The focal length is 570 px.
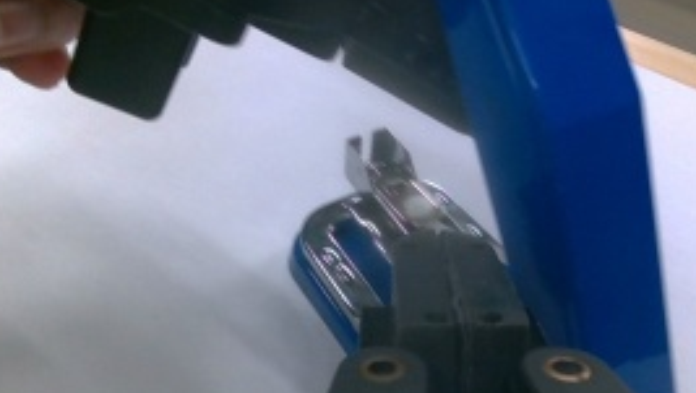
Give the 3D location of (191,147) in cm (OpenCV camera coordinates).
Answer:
(-6.3, -2.0, 23.7)

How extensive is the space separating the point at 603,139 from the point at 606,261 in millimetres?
22

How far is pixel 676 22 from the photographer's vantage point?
4.057 feet

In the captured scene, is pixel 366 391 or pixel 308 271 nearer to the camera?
pixel 366 391

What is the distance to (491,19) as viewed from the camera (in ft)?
0.307

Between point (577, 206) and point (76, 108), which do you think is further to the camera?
point (76, 108)

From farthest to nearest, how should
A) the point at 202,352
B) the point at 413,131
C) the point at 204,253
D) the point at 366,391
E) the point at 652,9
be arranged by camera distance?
the point at 652,9, the point at 413,131, the point at 204,253, the point at 202,352, the point at 366,391

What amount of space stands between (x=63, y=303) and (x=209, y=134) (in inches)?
3.80

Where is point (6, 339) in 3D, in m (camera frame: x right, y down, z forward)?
(-0.095, 0.040, 0.161)

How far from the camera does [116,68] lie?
0.348 ft

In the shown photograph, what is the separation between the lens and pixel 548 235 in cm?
10.0

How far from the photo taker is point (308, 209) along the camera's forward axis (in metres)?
0.209

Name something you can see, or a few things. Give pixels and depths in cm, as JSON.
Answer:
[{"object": "upright lid", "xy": [546, 126], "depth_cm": 9.4}]

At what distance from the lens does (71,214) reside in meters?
0.203

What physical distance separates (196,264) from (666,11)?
53.88 inches

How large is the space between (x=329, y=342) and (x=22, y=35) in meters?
0.105

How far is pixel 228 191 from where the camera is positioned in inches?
8.50

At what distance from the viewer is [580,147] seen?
9.5 cm
